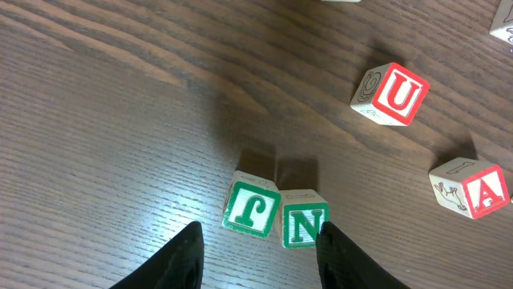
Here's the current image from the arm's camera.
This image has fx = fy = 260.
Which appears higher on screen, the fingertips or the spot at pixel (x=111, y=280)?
the fingertips
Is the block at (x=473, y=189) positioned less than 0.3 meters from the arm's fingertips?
yes
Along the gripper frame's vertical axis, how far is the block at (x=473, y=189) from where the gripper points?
down: 0.030 meters
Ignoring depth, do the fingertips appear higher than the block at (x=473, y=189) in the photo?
no
